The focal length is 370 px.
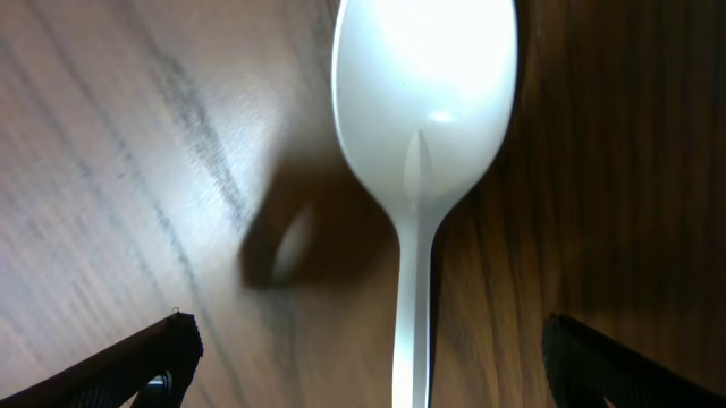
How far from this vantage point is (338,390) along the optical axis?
12.4 centimetres

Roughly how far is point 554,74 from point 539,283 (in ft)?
0.184

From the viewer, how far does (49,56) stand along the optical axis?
0.090 meters

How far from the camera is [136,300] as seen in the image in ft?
0.379

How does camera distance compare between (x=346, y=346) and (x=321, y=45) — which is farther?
(x=346, y=346)

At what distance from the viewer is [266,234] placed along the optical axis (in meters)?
0.104

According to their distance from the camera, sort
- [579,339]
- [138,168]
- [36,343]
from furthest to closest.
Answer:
1. [36,343]
2. [138,168]
3. [579,339]

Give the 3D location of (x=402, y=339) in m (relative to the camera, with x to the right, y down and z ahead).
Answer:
(0.011, 0.041, 0.113)

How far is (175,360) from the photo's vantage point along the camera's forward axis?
8.6 cm

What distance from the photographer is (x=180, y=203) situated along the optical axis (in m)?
0.102

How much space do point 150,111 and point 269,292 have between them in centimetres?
5.9

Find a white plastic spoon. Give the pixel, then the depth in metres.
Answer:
(425,103), 0.084 metres

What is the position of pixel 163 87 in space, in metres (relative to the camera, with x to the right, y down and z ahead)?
(-0.050, -0.029, 0.091)

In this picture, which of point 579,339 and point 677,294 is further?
point 677,294

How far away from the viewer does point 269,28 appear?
8.4 cm

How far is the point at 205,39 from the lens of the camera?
0.086 m

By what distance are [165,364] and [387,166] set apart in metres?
0.068

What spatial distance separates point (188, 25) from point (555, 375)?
0.121 metres
